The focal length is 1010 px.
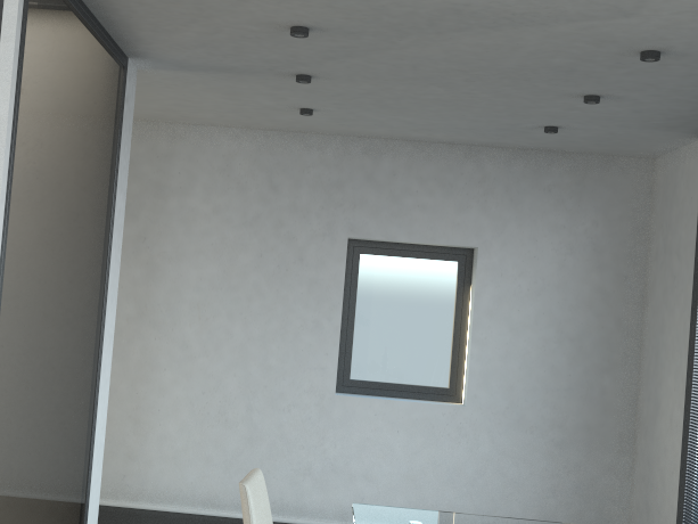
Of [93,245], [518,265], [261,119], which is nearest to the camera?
[93,245]

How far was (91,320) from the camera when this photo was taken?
4765 millimetres

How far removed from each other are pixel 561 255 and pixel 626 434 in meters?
1.29

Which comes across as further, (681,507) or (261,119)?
(261,119)

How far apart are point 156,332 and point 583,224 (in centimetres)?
305

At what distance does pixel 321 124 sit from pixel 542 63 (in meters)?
2.28

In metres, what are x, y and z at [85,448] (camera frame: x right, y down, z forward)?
(-1.29, 0.91, 4.86)

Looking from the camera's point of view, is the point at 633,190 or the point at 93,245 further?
the point at 633,190

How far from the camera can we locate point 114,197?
16.5 ft

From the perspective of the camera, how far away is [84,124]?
4.33 metres

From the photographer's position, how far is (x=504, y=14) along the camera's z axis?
3941 millimetres

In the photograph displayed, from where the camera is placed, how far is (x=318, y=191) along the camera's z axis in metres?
7.05

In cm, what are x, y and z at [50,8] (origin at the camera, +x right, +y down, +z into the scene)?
(-111, -94, 368)

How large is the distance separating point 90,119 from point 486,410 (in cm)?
373

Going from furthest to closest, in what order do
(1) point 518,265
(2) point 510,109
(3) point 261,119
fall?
1. (1) point 518,265
2. (3) point 261,119
3. (2) point 510,109

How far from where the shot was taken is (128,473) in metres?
6.95

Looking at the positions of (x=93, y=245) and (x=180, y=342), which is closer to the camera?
(x=93, y=245)

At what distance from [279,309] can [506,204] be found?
1.73m

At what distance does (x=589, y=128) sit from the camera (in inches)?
242

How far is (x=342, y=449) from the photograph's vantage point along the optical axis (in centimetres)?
699

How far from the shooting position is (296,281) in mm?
7028

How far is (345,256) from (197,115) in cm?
141

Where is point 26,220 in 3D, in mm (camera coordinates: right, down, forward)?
(-1170, -151, 3592)
